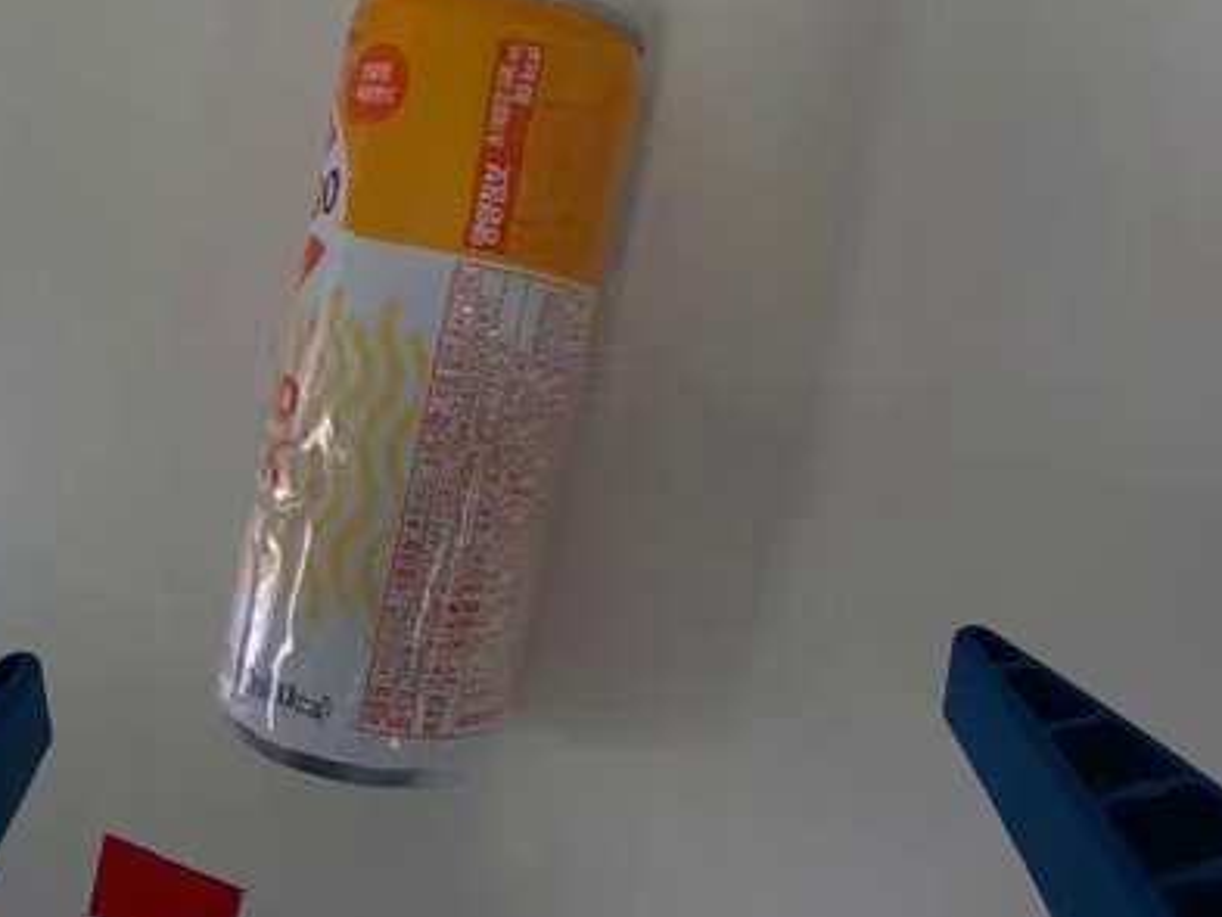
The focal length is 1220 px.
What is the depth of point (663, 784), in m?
0.229
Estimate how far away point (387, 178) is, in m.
0.198
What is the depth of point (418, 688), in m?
0.197
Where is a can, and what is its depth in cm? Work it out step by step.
Position in the image: (439, 377)
Opposite edges: (284, 349), (579, 410)
Span in pixels = sqrt((579 - 284)^2 + (410 - 349)^2) = 301 px
True span: about 5.2 cm
Distance from the camera = focal length * true span / span in pixels = 1220 * 5.2 / 301 = 21.1 cm
